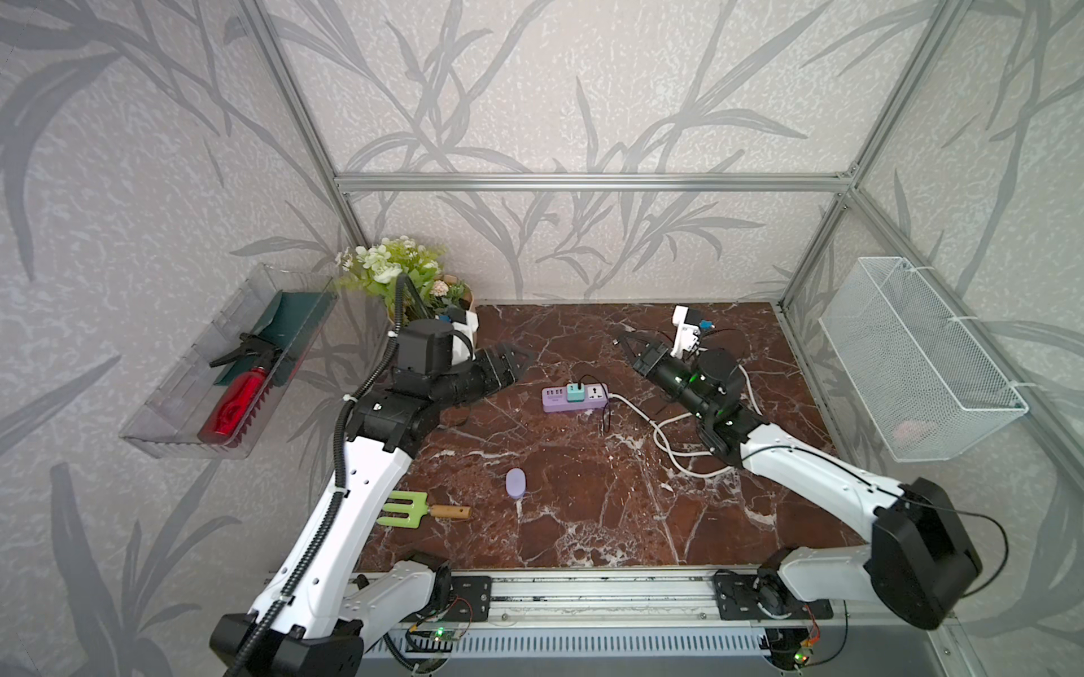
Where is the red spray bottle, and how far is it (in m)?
(240, 407), 0.600 m
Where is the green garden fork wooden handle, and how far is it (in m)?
(436, 511), 0.835 m
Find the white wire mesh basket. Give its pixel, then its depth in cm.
(938, 396), 62.1 cm
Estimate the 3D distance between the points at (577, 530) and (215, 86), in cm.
99.7
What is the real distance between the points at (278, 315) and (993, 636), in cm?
132.2
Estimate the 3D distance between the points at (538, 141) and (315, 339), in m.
0.60
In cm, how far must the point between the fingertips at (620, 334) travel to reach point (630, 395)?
32.1
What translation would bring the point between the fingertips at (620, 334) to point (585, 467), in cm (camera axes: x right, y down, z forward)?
-5.8, 29.1, 16.0
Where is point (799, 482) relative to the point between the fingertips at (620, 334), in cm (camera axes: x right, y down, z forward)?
19.8, 18.9, -23.2
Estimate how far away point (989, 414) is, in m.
0.59
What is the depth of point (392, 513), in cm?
85.1
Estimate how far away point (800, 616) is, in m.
0.73
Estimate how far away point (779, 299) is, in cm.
125.4
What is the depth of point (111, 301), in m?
0.51
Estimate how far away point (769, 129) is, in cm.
89.2
